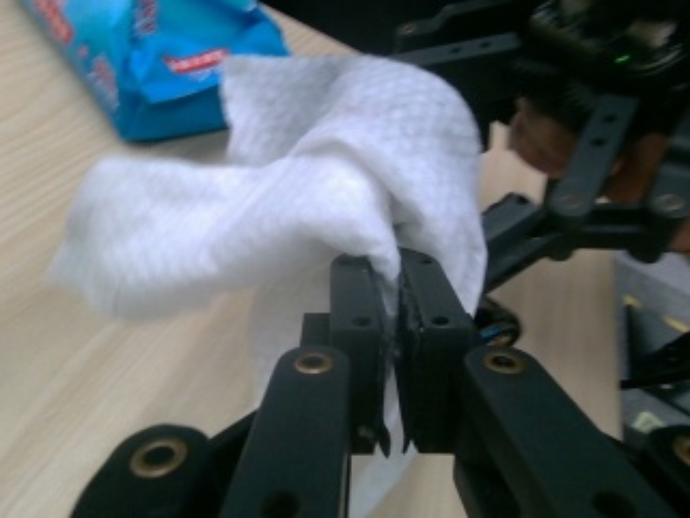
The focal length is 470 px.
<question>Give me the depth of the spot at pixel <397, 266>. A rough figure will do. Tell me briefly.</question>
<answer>It's about 96mm away.</answer>
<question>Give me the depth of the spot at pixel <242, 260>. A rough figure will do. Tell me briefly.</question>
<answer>It's about 104mm away.</answer>
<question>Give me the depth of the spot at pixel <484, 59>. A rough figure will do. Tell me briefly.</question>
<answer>It's about 161mm away.</answer>
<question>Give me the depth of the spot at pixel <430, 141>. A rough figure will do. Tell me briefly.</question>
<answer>It's about 99mm away.</answer>
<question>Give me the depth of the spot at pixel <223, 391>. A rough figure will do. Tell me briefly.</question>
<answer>It's about 185mm away.</answer>
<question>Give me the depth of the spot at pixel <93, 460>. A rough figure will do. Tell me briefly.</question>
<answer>It's about 155mm away.</answer>
